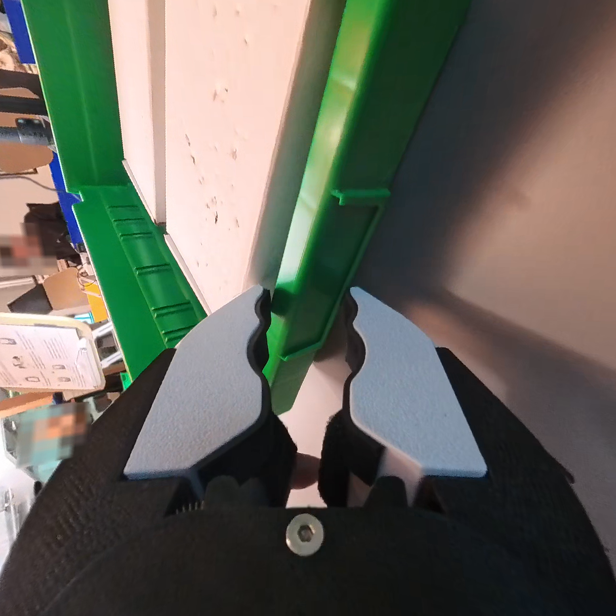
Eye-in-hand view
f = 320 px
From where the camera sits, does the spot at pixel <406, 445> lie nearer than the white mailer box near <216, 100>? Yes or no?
Yes.
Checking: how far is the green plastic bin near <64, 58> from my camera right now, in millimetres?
Approximately 247 millimetres.
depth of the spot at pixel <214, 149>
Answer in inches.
Looks like 6.4 inches.
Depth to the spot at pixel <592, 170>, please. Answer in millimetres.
It's about 85 millimetres away.
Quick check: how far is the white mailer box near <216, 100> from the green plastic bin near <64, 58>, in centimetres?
Best guess: 19.6 centimetres.
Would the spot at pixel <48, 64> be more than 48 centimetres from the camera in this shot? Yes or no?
No.
